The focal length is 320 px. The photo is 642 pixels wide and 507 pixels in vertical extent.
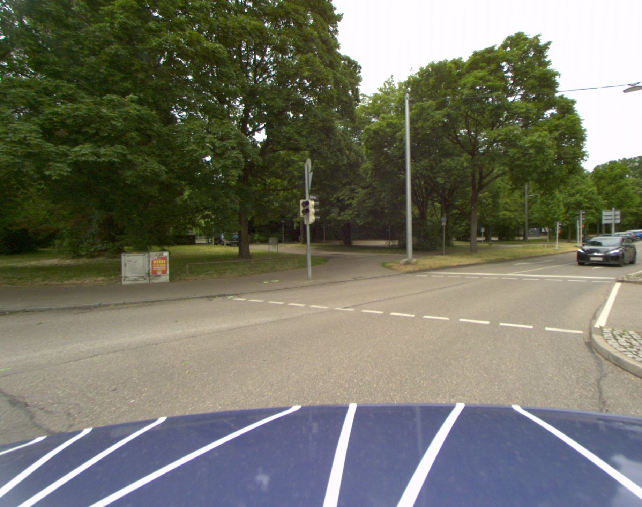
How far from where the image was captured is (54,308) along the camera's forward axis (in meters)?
9.14

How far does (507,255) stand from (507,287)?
1489 cm

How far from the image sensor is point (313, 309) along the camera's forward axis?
803 cm

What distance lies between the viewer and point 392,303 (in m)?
9.06

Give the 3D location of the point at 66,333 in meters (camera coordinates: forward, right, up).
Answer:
(6.89, -4.95, -1.57)

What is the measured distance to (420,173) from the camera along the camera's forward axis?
18.4 metres

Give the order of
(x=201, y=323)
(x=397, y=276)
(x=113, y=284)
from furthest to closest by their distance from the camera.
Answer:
(x=397, y=276), (x=113, y=284), (x=201, y=323)

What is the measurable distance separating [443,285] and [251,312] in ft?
25.6

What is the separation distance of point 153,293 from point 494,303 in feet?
34.2

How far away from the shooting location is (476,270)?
1709 centimetres

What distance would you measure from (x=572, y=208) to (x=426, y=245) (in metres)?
25.1

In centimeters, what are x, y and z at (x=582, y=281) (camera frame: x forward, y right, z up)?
(1128, 1012, -111)

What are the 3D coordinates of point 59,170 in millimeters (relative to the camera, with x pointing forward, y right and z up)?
(8783, -6558, 2115)

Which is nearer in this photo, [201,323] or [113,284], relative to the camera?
[201,323]

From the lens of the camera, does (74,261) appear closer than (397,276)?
No

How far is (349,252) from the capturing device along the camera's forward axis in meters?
27.8

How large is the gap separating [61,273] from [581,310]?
19.9 meters

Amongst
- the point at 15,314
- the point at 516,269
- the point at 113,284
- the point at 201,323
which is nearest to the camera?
the point at 201,323

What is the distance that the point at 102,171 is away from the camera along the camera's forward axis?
9632mm

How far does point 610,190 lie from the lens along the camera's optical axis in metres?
47.1

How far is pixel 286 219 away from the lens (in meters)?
45.6

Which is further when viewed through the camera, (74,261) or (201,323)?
(74,261)

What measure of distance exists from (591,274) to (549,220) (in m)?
19.0
